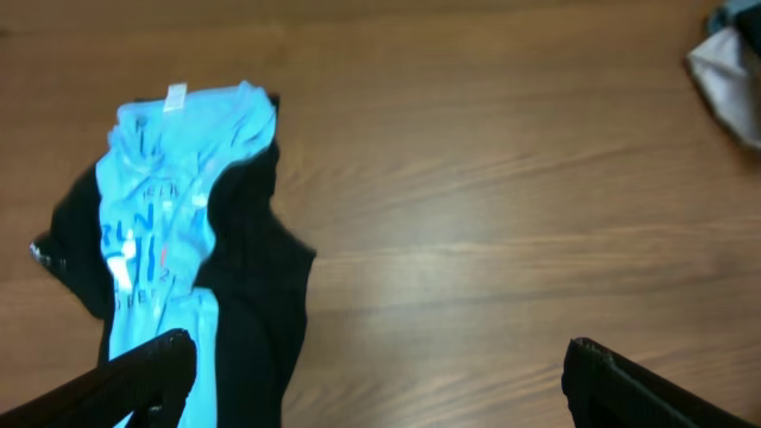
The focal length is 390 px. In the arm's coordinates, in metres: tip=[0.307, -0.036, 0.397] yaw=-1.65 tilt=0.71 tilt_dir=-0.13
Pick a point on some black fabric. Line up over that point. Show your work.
Black fabric: at (255, 269)
Going straight down, the gripper lands at: (365, 322)
Offset right in the image ~ -0.141 m
Offset up in the image ~ 0.063 m
Image right, in the arm's axes = (cos(yaw), sin(yaw)) = (cos(-1.65), sin(-1.65)) = (-0.079, -0.997)
Image up, in the arm's axes = (-sin(yaw), cos(yaw)) = (0.997, -0.079)
Move = offset right * image right + offset up * image up = -0.141 * (-0.079, -0.997) + 0.063 * (0.997, -0.079) = (0.074, 0.136) m
Goal = tip + move = (0.307, -0.036) + (0.074, 0.136) = (0.381, 0.100) m
Length of the move = sqrt(0.074**2 + 0.136**2) = 0.155 m
Already lined up (within 0.02 m)? 0.155 >= 0.02, so no
